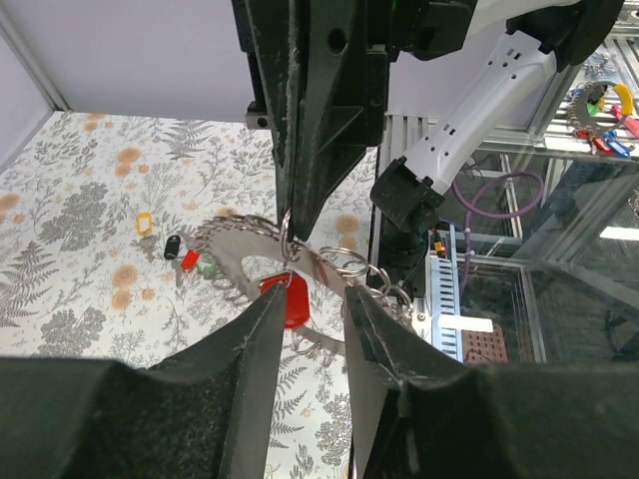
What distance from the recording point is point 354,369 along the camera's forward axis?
3.87 inches

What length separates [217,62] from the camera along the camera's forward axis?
2.465 feet

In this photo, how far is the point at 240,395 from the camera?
0.064 meters

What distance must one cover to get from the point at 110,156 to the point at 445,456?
85.0cm

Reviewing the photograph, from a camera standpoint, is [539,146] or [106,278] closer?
[106,278]

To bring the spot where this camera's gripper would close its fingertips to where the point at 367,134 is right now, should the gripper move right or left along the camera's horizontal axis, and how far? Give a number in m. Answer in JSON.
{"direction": "right", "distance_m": 0.028}

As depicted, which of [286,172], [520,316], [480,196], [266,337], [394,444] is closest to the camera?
[394,444]

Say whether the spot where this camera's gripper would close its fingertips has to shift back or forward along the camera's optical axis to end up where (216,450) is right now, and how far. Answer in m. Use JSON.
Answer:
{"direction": "back", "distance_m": 0.090}

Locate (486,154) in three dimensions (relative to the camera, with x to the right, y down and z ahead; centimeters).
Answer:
(32.4, -17.8, 75.9)

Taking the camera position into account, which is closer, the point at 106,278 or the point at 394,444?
the point at 394,444

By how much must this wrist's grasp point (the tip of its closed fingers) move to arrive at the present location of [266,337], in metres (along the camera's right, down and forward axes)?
(-0.010, 0.005, -0.051)

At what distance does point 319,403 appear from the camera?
48.0 centimetres

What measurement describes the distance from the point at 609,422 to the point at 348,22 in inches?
6.24

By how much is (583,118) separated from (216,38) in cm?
73.7

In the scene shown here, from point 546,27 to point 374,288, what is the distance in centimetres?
37.0

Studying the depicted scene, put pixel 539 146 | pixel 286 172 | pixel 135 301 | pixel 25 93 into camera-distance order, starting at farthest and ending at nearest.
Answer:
pixel 25 93 → pixel 539 146 → pixel 135 301 → pixel 286 172

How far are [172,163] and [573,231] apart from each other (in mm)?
728

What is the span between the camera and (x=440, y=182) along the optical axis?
478 mm

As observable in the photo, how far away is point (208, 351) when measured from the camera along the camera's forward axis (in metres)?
0.082

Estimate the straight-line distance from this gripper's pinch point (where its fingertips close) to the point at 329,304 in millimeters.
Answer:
414

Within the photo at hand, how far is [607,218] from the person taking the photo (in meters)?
0.659

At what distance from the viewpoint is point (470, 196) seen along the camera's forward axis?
689 mm

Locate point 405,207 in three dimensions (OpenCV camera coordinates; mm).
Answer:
(105, -48, 489)

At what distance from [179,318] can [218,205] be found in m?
0.213

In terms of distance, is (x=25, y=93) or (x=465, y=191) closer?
(x=465, y=191)

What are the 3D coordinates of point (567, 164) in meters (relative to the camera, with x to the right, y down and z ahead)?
(0.467, -0.154, 0.731)

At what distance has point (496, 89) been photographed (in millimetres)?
442
